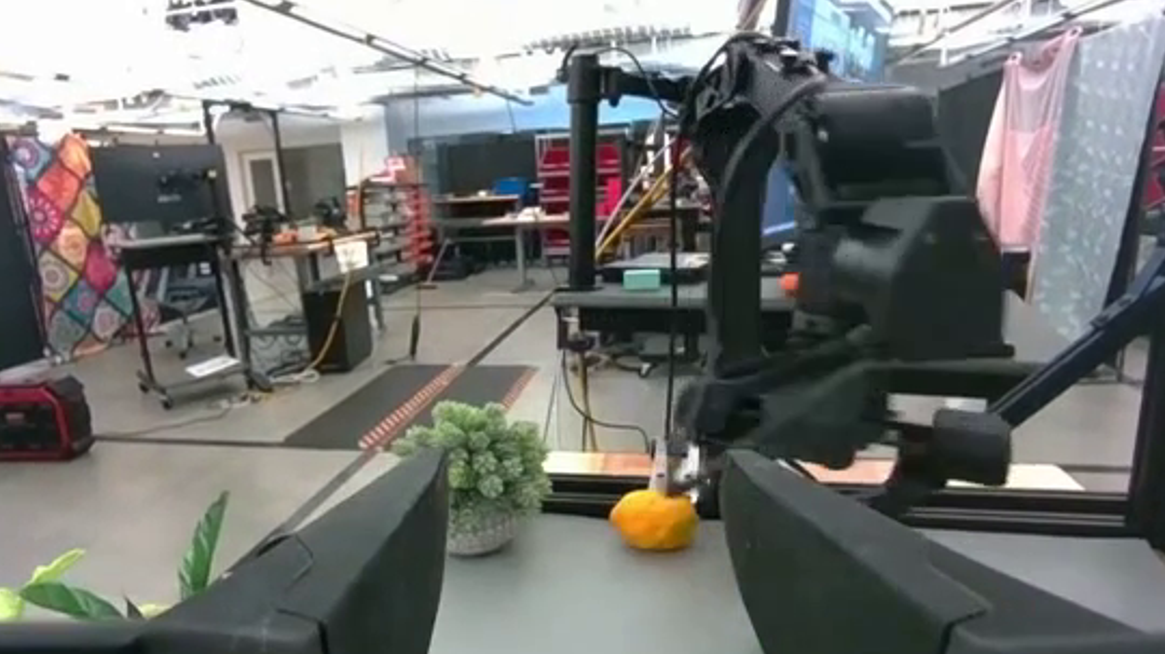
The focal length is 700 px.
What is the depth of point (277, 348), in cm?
452.2
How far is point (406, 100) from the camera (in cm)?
509.3
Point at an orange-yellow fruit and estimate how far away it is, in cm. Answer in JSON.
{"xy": [654, 519], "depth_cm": 63.7}
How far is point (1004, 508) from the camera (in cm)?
64.9
